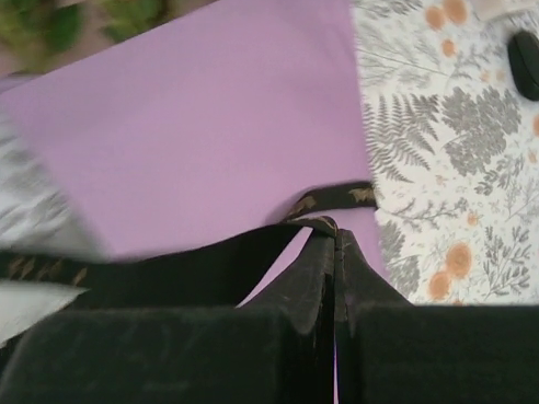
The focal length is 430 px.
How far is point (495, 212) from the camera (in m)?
0.526
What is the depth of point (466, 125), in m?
0.515
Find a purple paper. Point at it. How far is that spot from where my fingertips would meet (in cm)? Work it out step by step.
Where the fingertips would meet: at (334, 235), depth ~ 14.9 cm
Purple paper: at (180, 137), depth ~ 30.4 cm
Ahead = object depth - fingertip depth = 30.4 - 14.9 = 15.5 cm
Right of the fingertips ~ -10.8 cm
Down from the fingertips ~ -5.0 cm
Distance = sqrt(ahead**2 + right**2 + down**2) = sqrt(15.5**2 + (-10.8)**2 + (-5.0)**2) = 19.5 cm
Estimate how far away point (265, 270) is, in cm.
32.6
